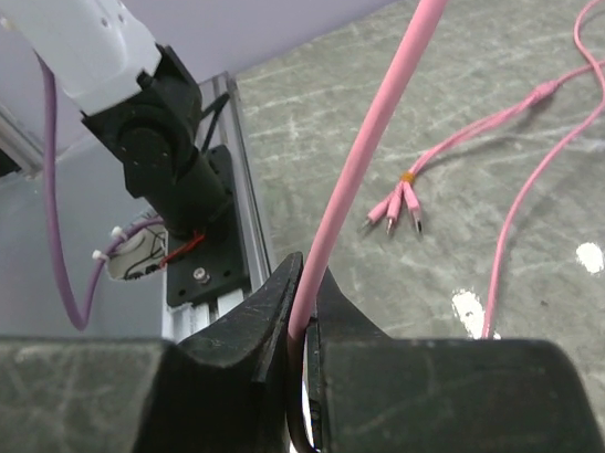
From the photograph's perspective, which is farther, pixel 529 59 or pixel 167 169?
pixel 529 59

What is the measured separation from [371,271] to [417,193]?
8.0cm

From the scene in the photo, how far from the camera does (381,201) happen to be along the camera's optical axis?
35.8 centimetres

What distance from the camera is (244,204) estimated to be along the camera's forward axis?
0.415 m

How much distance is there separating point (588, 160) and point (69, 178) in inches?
23.25

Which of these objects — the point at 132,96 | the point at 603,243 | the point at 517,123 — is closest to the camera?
the point at 603,243

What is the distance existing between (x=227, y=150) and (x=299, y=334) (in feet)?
1.339

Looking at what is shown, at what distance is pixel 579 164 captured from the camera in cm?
31.0

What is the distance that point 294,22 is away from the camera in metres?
0.598

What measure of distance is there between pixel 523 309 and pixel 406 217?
11.1cm

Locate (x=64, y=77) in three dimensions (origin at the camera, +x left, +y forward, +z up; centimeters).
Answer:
(15.5, 28.4, 9.7)

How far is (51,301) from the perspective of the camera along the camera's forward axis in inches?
16.71

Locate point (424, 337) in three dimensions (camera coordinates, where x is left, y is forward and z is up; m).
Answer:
(-0.076, 0.270, -0.069)

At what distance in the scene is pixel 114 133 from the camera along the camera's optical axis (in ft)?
1.032

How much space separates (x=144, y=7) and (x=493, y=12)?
1.416 ft

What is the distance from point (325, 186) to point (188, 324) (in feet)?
0.541

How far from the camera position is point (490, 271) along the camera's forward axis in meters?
0.281

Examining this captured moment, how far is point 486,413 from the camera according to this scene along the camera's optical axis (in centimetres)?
3.0

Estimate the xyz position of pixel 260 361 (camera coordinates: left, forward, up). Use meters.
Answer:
(0.008, 0.080, -0.025)

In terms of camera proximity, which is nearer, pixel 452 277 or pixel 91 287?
pixel 452 277

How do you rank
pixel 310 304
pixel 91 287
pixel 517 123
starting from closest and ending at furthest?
pixel 310 304, pixel 517 123, pixel 91 287

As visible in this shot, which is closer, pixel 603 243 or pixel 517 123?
pixel 603 243

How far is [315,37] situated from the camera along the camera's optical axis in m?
0.613
